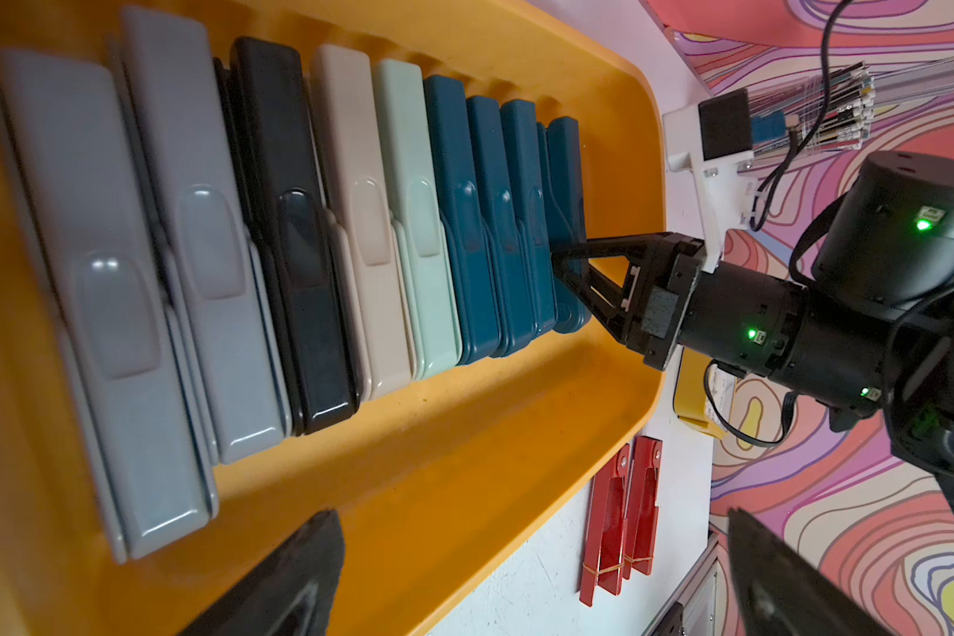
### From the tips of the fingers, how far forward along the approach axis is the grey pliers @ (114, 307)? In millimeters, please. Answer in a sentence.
The forward offset of the grey pliers @ (114, 307) from the gripper's fingertips along the approach axis is 41 mm.

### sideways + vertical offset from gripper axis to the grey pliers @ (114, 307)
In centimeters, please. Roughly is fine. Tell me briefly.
Move the gripper 12 cm left and 4 cm up.

